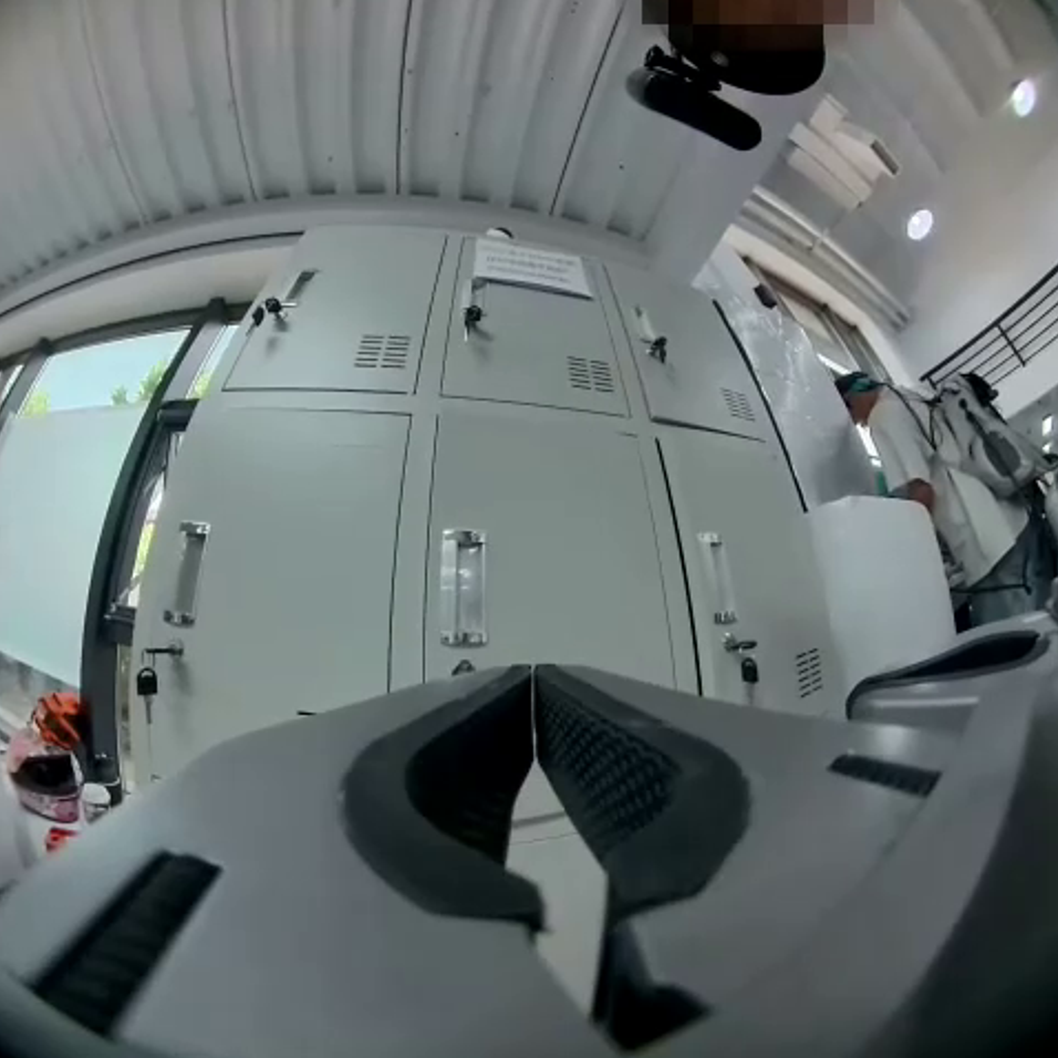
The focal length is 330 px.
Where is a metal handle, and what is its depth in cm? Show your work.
Pixel: (465, 589)
Edges: (462, 530), (462, 647)
Apparent size = 647 − 530 = 117 px
True size ≈ 11.0 cm
Distance from the camera = focal length × true size ÷ apparent size = 330 × 11.0 ÷ 117 = 31.0 cm
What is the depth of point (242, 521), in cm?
27.9
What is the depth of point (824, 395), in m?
0.709
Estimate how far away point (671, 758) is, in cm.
4.9
